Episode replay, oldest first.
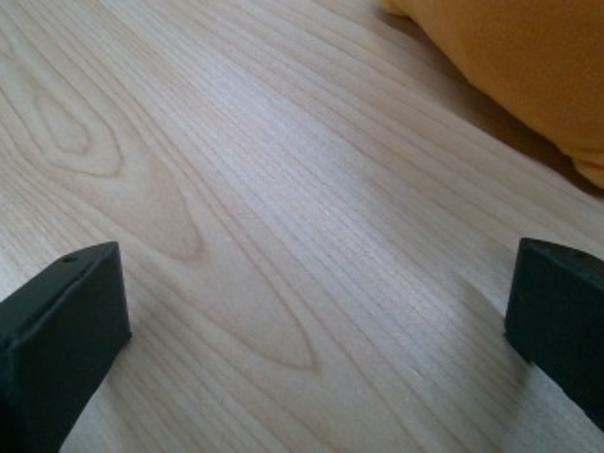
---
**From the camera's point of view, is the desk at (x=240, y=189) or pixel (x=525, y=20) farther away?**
the desk at (x=240, y=189)

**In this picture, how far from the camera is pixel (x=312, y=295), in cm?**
10.3 centimetres

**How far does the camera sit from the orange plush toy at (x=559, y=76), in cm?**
9.8 centimetres

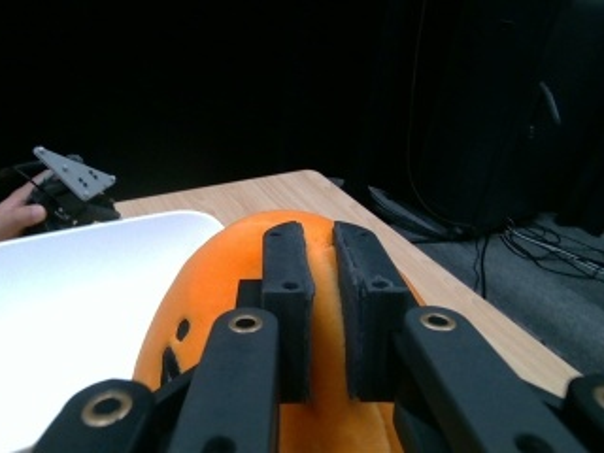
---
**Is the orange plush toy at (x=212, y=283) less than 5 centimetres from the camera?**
no

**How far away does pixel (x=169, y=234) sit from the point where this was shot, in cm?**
36.7 centimetres

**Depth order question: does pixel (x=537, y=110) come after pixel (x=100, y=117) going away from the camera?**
yes

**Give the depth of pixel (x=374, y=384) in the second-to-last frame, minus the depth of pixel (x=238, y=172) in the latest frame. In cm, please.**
-143.6 centimetres

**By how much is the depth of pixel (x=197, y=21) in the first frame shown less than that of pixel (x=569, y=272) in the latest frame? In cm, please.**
160.2 centimetres

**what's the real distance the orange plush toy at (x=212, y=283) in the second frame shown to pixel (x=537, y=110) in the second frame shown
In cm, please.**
174.6 centimetres

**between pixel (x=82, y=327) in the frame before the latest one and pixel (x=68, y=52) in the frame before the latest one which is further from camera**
pixel (x=68, y=52) in the frame before the latest one

